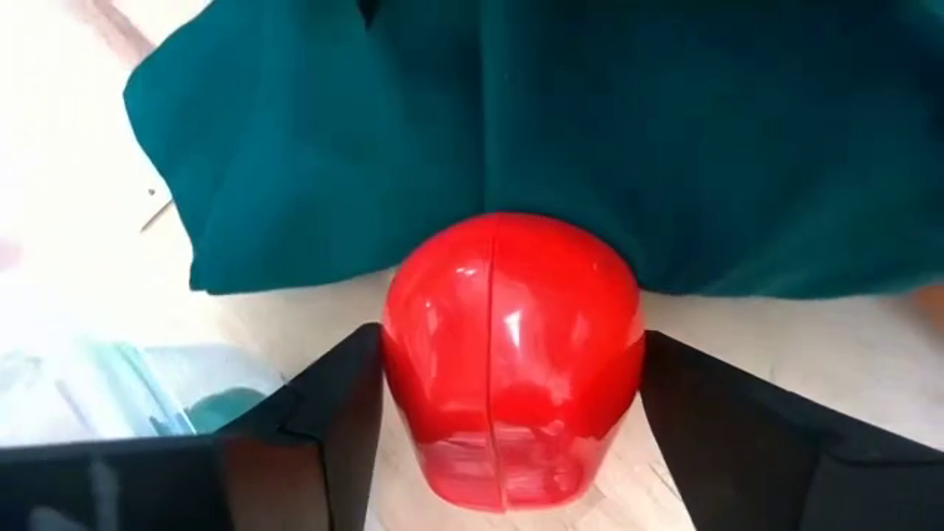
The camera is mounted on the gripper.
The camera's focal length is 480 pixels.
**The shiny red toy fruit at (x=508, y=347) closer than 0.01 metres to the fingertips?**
No

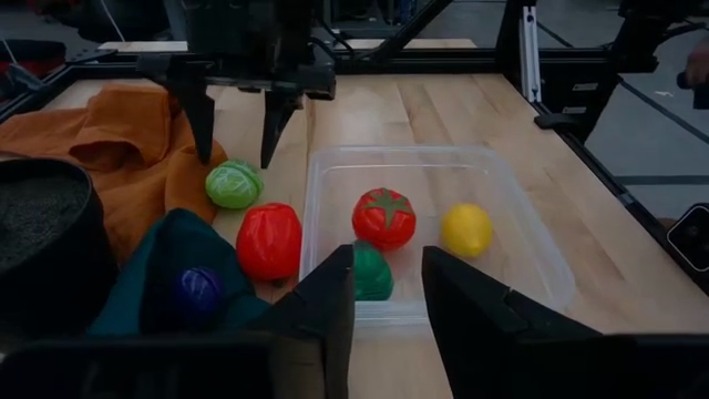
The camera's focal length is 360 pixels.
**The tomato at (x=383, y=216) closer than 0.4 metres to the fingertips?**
Yes

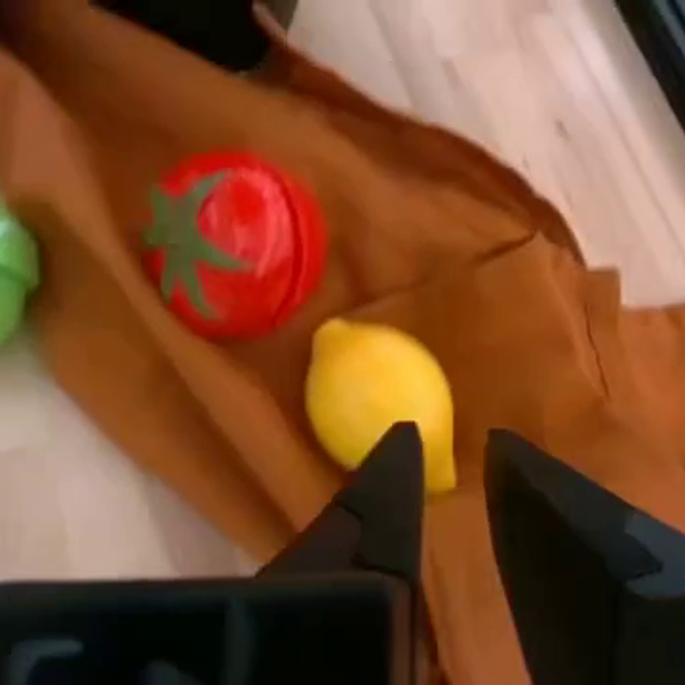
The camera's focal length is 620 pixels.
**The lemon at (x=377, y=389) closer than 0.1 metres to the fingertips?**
Yes

